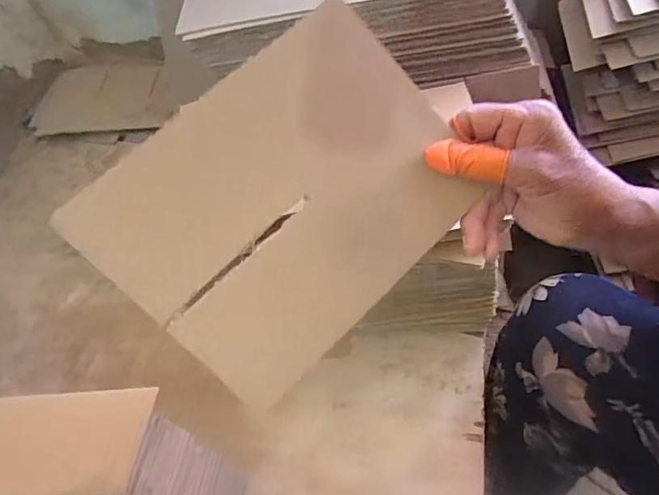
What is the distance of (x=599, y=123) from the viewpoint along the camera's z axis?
593mm

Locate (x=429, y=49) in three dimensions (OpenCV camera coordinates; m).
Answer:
(0.115, -0.223, 0.564)

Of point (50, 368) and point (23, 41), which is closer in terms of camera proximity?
point (50, 368)

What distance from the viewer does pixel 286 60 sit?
0.297 metres

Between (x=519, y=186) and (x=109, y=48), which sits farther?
(x=109, y=48)

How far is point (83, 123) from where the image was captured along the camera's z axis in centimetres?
89.7

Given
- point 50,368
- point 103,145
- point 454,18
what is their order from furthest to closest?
point 103,145
point 50,368
point 454,18

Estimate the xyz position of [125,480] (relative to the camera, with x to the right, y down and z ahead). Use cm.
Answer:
(-12.8, 15.0, 36.3)

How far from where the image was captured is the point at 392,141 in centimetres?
31.0

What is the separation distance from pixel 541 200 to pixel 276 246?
15.6 cm

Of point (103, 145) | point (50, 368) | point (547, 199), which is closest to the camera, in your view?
point (547, 199)

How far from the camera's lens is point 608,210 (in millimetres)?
280

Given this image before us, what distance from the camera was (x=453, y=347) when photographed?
1.768ft

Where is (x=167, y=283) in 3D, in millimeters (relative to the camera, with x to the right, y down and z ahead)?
(-83, 19, 293)

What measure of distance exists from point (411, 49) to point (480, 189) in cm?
31.5

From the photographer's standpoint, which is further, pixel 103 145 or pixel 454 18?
pixel 103 145

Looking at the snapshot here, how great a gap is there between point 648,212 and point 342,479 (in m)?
0.363

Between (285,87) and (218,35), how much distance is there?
32.3 centimetres

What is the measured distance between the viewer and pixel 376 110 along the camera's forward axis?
31.0 centimetres

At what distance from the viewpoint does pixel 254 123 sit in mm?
296

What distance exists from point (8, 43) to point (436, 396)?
0.836 metres

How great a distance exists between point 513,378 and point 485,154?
262 millimetres

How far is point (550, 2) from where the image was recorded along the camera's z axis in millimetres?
753
